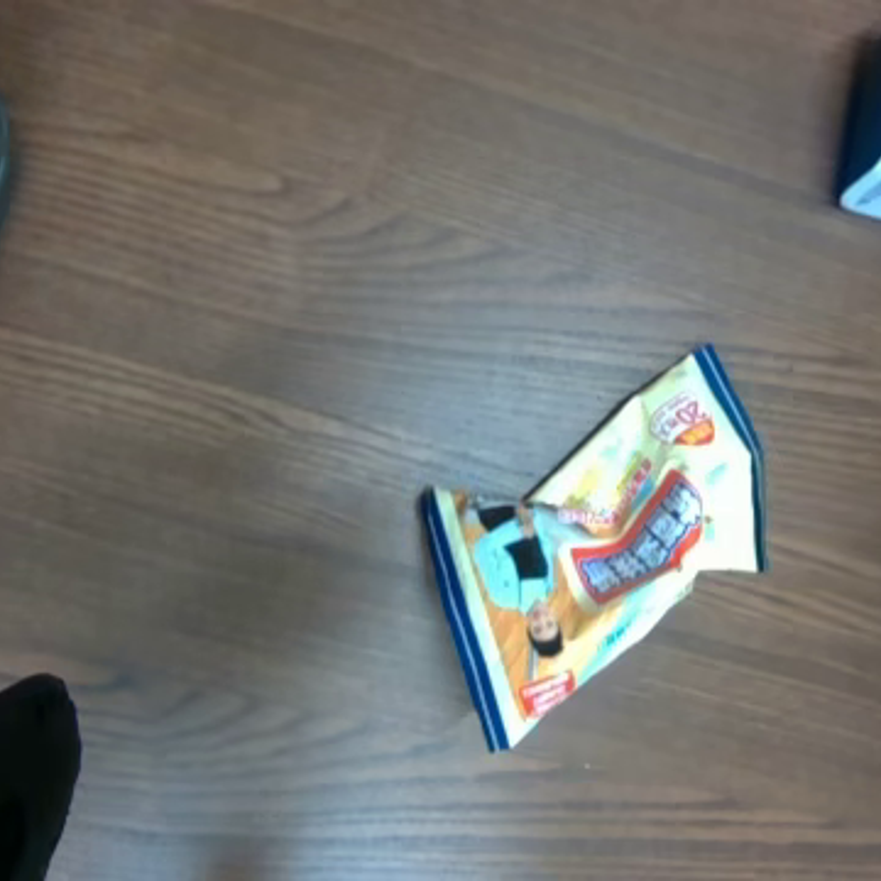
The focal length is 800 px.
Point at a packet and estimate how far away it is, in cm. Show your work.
Position in the image: (568, 564)
Edges: (454, 627), (761, 464)
Span in pixels = sqrt((761 - 454)^2 + (627 - 464)^2) = 348 px
Real span ≈ 19.4 cm
Depth = focal length * real span / span in pixels = 800 * 19.4 / 348 = 44.6 cm
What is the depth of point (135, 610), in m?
0.424
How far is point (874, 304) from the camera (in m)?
0.505
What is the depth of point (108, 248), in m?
0.428
